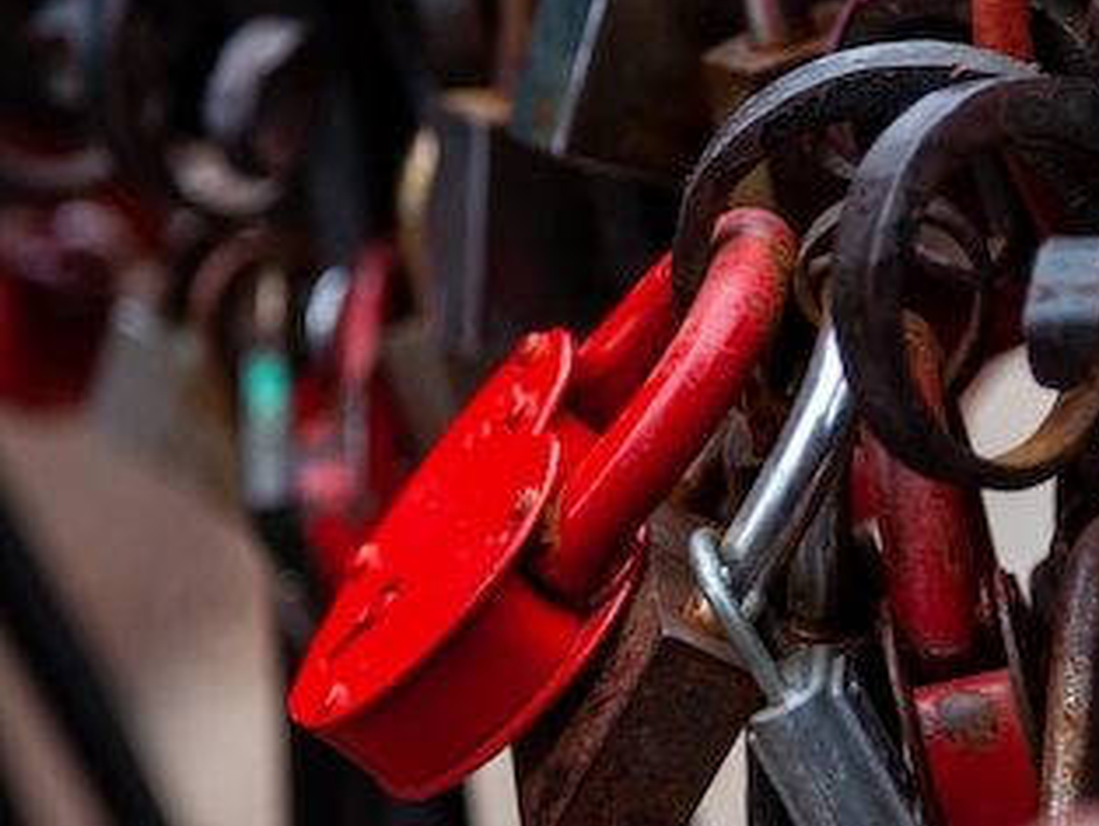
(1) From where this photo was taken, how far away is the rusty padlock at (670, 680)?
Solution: 63.3 cm
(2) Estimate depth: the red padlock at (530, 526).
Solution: 62.8 cm
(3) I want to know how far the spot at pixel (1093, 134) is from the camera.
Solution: 59.1 cm
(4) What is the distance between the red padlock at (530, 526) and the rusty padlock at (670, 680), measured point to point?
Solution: 2.6 cm
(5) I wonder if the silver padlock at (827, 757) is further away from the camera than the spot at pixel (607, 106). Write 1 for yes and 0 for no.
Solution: 0
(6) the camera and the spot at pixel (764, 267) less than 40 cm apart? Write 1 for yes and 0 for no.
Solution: 0
